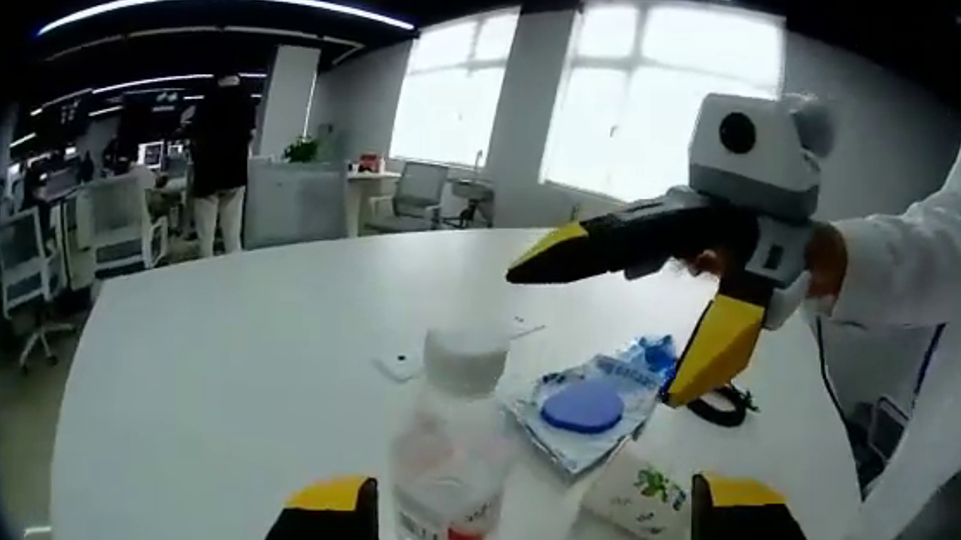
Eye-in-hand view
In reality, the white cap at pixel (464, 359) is 3 cm wide.
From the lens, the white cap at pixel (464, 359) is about 13 cm away.
